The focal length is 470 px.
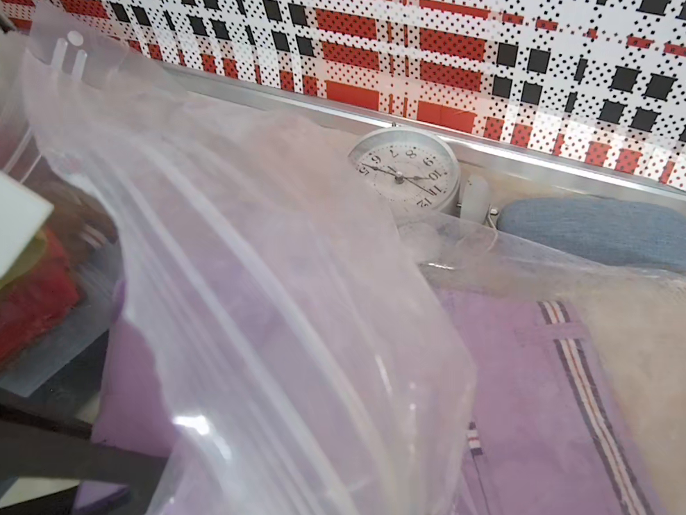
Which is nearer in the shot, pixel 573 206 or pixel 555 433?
pixel 555 433

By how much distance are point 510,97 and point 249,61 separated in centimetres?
31.2

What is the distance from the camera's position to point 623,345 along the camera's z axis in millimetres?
342

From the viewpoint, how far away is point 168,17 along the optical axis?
59.5 centimetres

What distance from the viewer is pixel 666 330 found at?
345 mm

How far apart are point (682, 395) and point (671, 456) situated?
1.89 inches

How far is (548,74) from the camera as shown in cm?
43.9

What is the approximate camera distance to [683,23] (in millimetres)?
357

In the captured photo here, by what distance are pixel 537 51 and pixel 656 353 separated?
273mm

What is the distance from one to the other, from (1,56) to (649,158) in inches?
25.45

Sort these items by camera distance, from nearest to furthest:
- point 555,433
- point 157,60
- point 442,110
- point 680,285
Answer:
point 555,433
point 680,285
point 442,110
point 157,60

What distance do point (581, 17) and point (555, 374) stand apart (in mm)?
283

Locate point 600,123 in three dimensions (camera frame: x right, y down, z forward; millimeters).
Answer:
(258, -124, 446)

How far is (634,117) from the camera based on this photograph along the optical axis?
0.425 meters

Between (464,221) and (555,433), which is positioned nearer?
(555,433)

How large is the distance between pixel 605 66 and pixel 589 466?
0.324 meters

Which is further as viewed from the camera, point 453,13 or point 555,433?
point 453,13

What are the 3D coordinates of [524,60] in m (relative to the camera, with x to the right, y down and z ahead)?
(0.176, -0.174, 0.442)

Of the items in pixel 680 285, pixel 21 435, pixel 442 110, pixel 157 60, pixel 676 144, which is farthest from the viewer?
pixel 157 60

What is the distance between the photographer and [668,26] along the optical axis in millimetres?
363

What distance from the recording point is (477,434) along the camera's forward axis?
0.313 meters

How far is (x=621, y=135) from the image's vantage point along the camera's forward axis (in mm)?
442

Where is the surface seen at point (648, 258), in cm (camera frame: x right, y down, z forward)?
(27.9, 0.1, 39.4)
